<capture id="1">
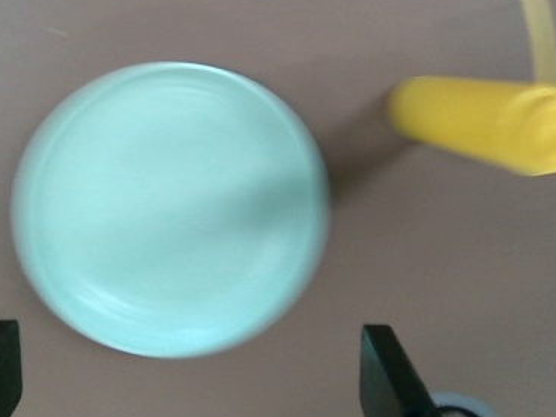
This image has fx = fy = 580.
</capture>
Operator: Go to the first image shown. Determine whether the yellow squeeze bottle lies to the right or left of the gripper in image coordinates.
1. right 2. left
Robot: 1.
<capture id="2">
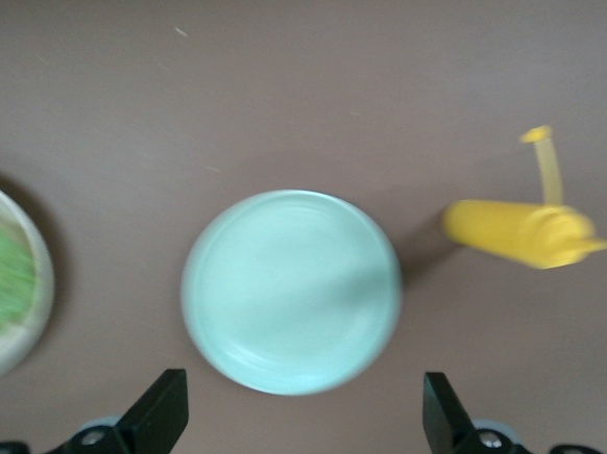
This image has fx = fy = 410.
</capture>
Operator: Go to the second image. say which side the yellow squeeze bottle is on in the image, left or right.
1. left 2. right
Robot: 2.
